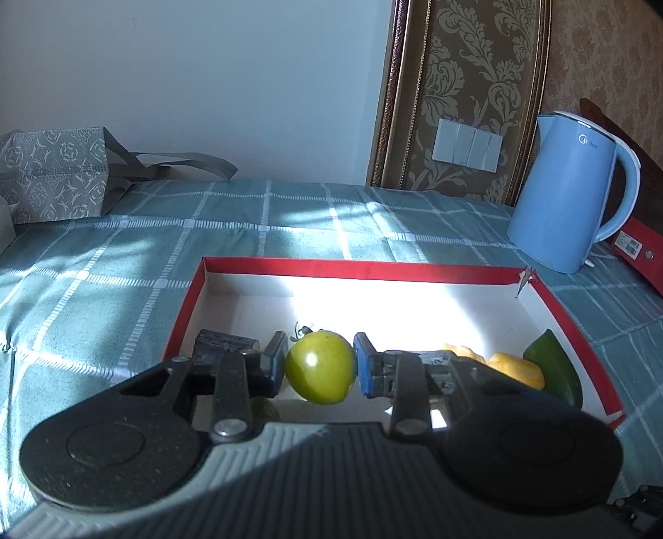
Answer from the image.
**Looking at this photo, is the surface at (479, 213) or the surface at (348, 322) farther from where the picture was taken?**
surface at (479, 213)

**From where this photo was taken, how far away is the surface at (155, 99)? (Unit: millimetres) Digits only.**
485

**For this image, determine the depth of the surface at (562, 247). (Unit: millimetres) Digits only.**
353

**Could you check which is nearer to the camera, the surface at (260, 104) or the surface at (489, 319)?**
surface at (489, 319)

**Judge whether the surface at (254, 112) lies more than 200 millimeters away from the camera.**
yes

